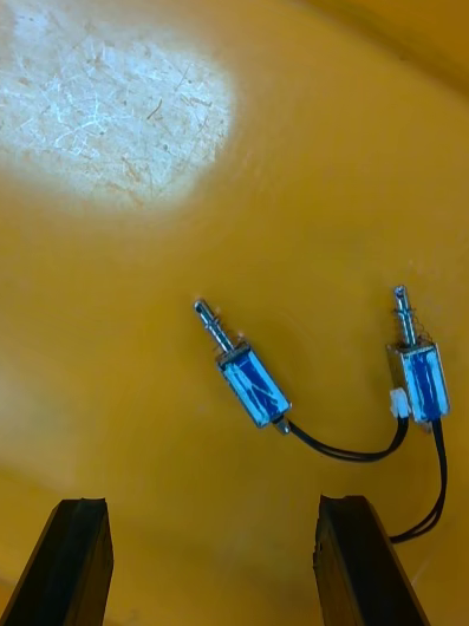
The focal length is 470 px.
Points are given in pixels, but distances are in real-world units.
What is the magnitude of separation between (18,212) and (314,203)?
113mm

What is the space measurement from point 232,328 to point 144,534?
0.330ft

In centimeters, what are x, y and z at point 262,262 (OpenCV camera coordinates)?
(1.1, -2.0, 18.1)

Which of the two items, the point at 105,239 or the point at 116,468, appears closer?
the point at 105,239

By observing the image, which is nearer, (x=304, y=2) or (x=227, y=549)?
(x=304, y=2)

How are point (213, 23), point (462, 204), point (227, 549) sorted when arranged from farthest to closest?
point (227, 549), point (462, 204), point (213, 23)

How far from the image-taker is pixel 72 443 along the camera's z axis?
0.194 metres

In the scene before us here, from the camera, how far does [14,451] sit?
19.3 centimetres

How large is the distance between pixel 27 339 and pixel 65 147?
0.250ft

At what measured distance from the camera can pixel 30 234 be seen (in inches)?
6.79

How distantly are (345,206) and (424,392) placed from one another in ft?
0.256

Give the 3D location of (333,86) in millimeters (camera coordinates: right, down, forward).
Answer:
(36, -83, 168)

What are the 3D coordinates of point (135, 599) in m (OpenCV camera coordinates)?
(-0.045, 0.130, 0.213)

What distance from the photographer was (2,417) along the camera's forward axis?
7.43 inches

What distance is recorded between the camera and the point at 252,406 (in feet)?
0.583

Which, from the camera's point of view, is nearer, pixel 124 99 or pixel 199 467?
pixel 124 99

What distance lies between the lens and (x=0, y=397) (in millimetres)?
187

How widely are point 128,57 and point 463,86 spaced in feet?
0.405

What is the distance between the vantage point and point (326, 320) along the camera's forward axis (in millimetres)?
189

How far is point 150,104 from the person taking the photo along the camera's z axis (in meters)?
0.165

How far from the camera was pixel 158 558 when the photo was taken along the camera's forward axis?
8.22 inches

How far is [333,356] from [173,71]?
12.5cm

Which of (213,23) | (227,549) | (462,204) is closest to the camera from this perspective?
(213,23)
